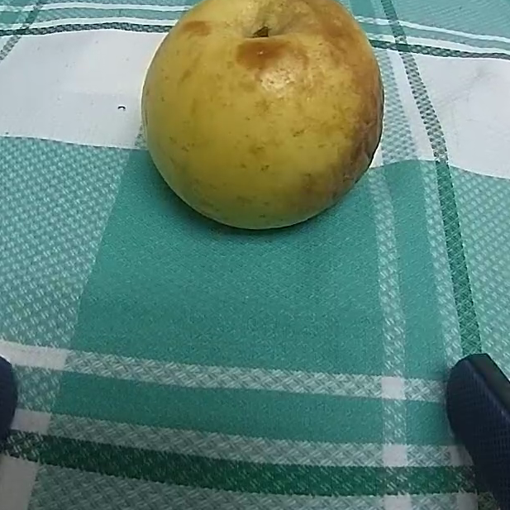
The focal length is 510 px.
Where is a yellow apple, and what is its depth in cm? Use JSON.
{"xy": [264, 107], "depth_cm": 10.5}
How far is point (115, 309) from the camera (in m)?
0.121
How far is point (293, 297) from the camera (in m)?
0.123
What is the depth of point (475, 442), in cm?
8.8
